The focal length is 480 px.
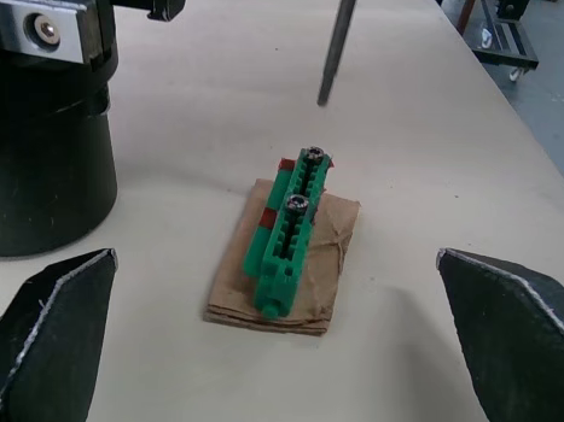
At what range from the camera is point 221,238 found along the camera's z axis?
0.125 meters

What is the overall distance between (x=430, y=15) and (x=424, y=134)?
132 mm

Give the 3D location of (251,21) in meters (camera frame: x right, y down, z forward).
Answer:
(-0.016, -0.095, 0.243)

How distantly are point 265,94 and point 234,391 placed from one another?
123mm

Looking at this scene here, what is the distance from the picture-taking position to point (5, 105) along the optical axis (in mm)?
84

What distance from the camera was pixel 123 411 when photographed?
8.6cm

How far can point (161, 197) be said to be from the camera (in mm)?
134

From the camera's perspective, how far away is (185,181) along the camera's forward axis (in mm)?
141

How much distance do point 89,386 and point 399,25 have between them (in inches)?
9.30

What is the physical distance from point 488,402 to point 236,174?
0.092m

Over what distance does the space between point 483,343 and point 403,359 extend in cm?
2.4

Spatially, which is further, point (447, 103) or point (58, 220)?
point (447, 103)

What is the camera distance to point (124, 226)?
12.4 centimetres

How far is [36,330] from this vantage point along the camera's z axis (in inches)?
2.52

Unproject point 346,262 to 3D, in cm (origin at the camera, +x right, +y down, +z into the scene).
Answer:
(1.6, 1.3, 12.3)

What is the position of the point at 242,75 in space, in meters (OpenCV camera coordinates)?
(-0.017, -0.055, 0.196)

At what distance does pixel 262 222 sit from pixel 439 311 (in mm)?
47

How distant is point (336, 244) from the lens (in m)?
0.124

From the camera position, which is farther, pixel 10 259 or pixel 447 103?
pixel 447 103

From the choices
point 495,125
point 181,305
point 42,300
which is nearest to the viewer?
point 42,300

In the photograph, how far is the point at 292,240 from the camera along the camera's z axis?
0.108 m

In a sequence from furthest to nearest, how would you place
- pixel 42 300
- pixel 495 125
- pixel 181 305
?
pixel 495 125, pixel 181 305, pixel 42 300
